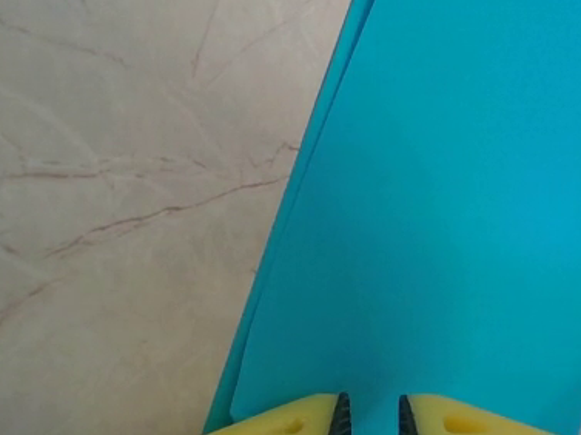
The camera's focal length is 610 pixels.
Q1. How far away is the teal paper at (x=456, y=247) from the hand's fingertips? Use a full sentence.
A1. The separation between the fingertips and the teal paper at (x=456, y=247) measures 0.033 metres.

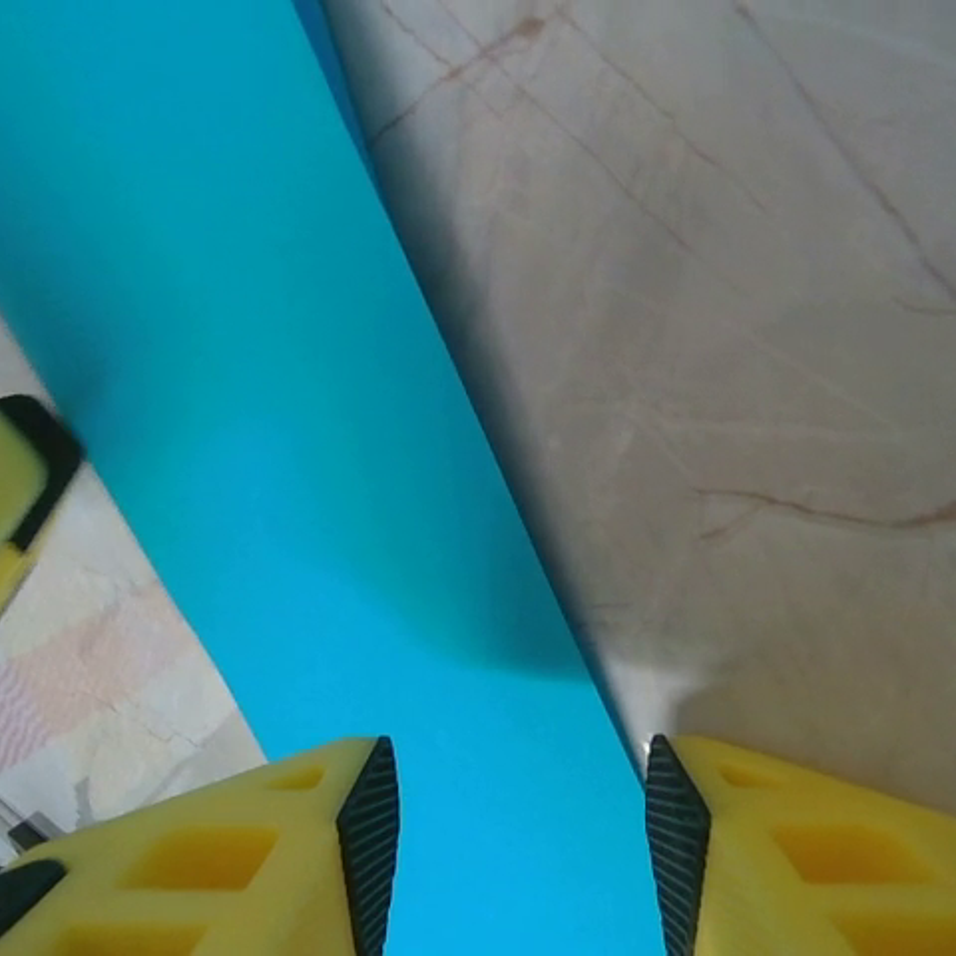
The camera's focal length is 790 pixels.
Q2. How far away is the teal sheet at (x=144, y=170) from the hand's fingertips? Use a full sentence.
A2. The separation between the fingertips and the teal sheet at (x=144, y=170) measures 0.090 metres.

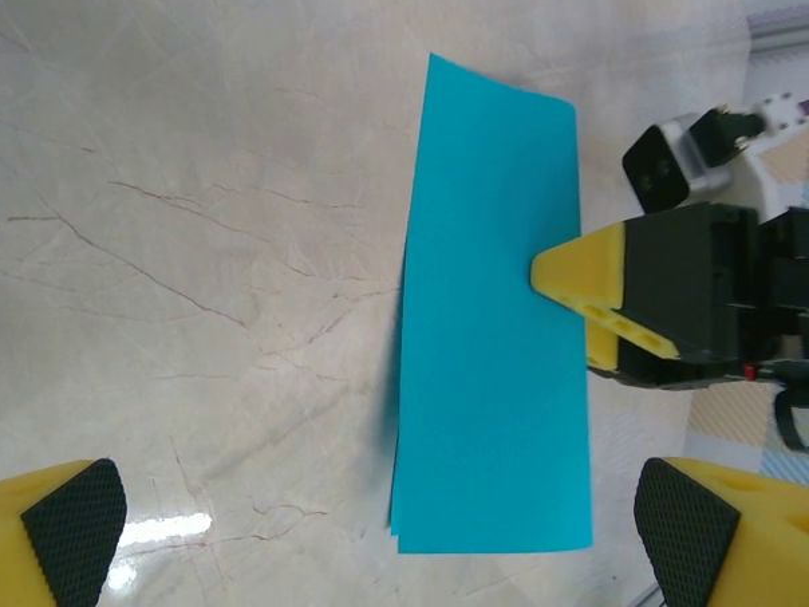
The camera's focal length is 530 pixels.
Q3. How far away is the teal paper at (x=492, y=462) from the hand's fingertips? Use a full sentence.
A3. The separation between the fingertips and the teal paper at (x=492, y=462) measures 0.144 metres.

